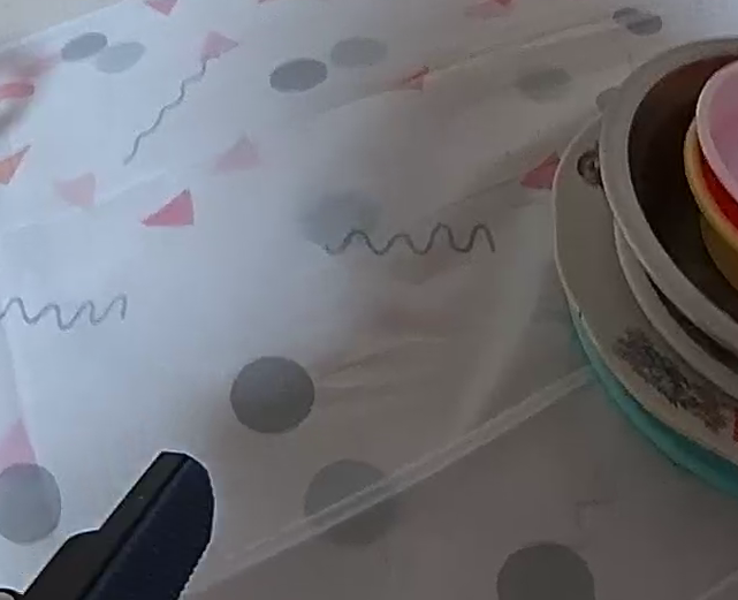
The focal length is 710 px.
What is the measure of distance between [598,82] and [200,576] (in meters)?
0.301

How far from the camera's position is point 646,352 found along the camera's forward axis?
216mm

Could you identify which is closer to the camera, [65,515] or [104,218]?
[65,515]

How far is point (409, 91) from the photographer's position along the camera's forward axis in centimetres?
34.6

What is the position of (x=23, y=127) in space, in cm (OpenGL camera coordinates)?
(-19.4, 8.9, -35.0)

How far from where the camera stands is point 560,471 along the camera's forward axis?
229mm

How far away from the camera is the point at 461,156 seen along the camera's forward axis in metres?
0.317

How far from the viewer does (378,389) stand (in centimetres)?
25.3

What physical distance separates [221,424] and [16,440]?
86mm

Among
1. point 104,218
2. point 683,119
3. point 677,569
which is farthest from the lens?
point 104,218

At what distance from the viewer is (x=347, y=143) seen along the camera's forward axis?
0.326m

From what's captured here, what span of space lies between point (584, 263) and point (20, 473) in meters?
0.223

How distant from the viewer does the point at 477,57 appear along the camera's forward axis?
363mm

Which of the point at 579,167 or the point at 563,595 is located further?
the point at 579,167

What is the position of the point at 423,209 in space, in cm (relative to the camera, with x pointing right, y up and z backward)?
(2.3, 3.9, -30.0)

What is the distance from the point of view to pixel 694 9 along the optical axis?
389 mm

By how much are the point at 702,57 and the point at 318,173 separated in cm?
17.6

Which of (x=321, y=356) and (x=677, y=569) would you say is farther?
(x=321, y=356)

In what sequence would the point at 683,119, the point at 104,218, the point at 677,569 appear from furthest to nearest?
the point at 104,218, the point at 683,119, the point at 677,569

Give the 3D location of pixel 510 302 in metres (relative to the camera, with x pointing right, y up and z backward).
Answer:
(0.055, -0.001, -0.270)

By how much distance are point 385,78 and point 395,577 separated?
0.810 feet

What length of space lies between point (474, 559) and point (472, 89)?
23.2cm

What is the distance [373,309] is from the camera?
10.71 inches
